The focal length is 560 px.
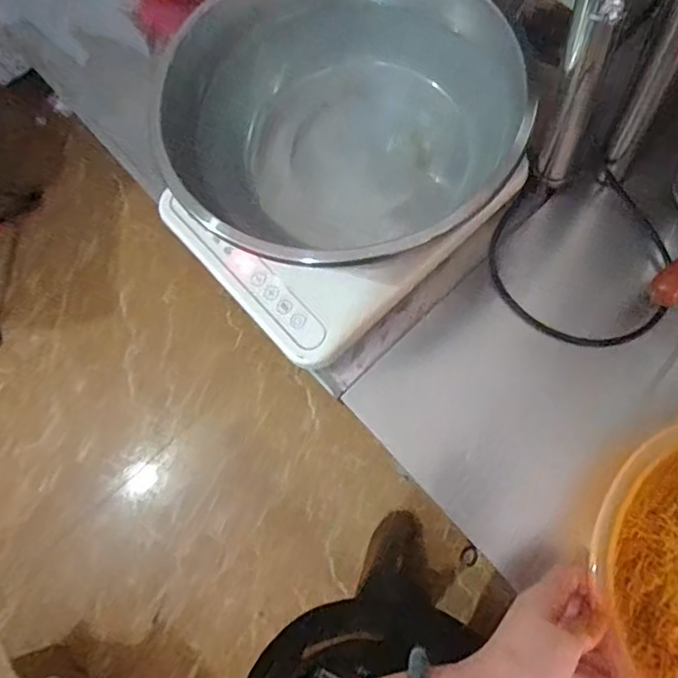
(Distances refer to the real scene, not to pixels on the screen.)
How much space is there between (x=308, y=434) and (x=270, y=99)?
83.2 cm

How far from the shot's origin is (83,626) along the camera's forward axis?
126.2 cm

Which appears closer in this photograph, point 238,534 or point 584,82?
point 584,82

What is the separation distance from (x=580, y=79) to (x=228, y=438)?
1045 millimetres

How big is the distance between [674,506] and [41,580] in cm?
126.1

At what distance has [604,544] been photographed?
40.4 cm

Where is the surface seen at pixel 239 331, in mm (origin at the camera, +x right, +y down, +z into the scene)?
(-207, -26, 1309)

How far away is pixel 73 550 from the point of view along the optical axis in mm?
1300

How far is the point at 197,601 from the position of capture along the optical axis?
1.230 m

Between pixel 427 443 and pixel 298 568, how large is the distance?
20.37 inches

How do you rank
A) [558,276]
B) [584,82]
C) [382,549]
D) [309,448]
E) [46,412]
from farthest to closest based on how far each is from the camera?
[46,412] > [309,448] > [382,549] > [558,276] > [584,82]

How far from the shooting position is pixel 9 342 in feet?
4.851

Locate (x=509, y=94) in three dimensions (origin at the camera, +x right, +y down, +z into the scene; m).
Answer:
(0.154, -0.221, 0.465)

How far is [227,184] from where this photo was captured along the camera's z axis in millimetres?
529

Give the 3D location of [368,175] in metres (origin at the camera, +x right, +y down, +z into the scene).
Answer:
(0.034, -0.172, 0.570)

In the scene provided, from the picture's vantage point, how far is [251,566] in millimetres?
1224

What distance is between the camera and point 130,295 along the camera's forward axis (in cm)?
141.0

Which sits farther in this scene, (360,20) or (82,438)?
(82,438)

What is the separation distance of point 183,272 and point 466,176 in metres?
1.031

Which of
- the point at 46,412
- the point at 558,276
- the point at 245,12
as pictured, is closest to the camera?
the point at 245,12

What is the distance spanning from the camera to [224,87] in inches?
20.18

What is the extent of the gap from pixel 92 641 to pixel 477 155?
120.6 centimetres

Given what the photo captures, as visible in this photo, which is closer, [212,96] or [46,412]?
[212,96]
